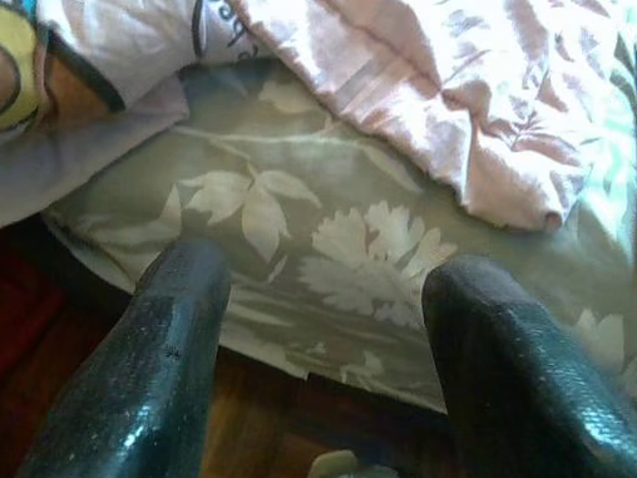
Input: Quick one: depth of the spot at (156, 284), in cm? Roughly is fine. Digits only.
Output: 8
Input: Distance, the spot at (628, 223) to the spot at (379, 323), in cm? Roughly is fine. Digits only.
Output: 17
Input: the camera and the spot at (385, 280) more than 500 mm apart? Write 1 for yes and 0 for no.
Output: 0
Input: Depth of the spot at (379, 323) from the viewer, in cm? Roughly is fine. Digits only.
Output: 37
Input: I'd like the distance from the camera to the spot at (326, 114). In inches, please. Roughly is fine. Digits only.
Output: 13
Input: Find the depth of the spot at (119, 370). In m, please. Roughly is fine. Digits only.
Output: 0.06
